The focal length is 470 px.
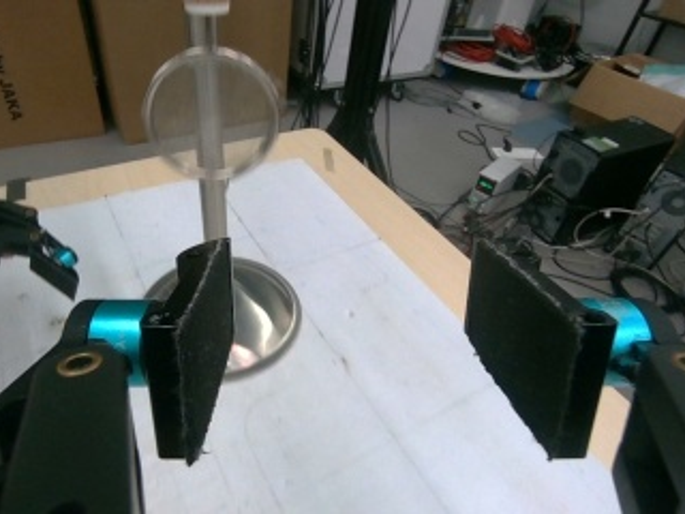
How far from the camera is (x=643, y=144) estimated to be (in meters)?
1.601

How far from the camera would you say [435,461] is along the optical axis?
0.351m

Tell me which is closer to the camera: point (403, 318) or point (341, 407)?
point (341, 407)

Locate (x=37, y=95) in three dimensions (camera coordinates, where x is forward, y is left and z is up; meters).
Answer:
(1.584, 1.103, 0.586)

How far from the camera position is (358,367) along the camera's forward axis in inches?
15.90

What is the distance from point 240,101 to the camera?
28.0 centimetres

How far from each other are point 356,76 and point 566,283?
0.969m

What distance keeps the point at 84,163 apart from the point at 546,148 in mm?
2070

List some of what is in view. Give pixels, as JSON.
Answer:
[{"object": "see-through circle", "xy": [210, 110]}]

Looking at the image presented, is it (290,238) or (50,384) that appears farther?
(290,238)

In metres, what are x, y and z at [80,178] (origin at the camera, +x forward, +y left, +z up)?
(0.575, 0.340, 0.102)

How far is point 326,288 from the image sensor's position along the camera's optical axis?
470 millimetres

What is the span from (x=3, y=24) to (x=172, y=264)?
1523 millimetres

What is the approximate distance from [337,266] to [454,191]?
155.5 cm

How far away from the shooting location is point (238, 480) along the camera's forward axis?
317mm

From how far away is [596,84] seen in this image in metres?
2.462

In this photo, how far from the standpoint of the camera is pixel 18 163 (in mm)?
1597

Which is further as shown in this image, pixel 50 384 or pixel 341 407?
pixel 341 407
